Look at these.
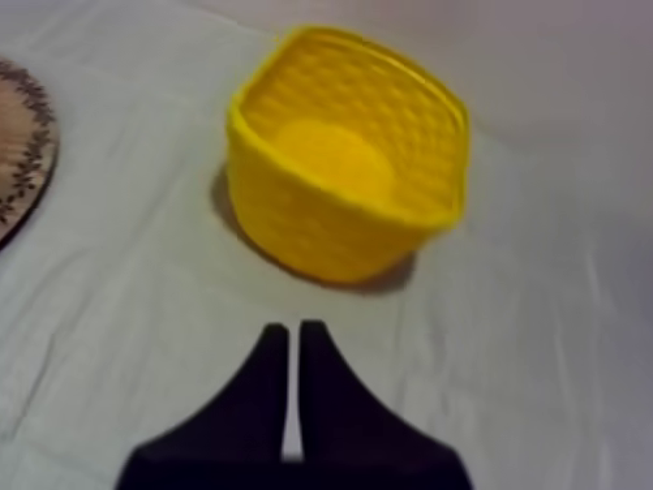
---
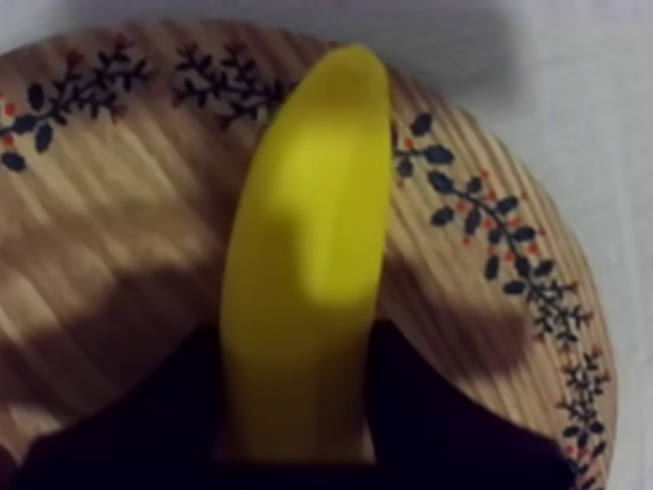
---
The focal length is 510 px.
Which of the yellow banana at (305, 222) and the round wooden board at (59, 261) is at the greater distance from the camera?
the round wooden board
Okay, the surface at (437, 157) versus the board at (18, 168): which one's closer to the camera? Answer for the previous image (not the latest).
the board at (18, 168)
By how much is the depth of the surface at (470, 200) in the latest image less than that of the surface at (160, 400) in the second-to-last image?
5.5 inches
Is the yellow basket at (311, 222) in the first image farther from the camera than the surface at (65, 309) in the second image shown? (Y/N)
Y
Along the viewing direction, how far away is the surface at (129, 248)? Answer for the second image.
5.1 inches
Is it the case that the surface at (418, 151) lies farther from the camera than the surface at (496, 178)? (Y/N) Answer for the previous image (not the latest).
N
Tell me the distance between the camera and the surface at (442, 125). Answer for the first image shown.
16.9 inches
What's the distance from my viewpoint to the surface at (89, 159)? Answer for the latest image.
4.8 inches
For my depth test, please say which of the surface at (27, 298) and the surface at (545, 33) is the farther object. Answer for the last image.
the surface at (545, 33)
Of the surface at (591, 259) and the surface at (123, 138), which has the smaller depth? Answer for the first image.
the surface at (123, 138)
